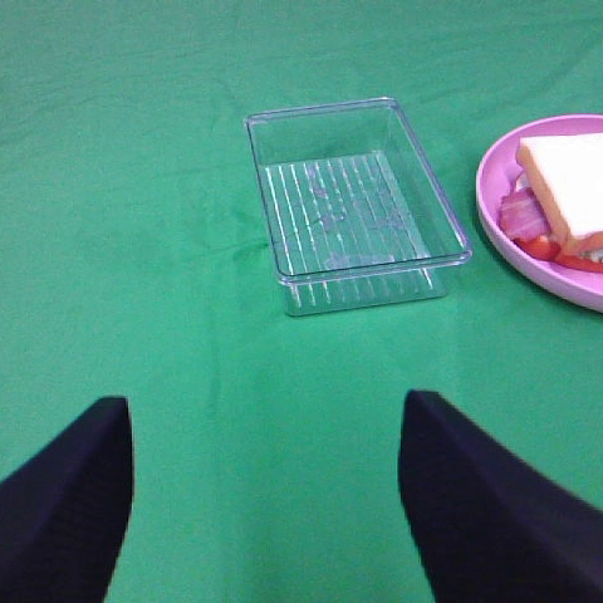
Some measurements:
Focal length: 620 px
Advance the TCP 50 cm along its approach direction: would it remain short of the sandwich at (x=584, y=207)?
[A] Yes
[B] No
B

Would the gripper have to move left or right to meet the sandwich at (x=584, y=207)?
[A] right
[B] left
A

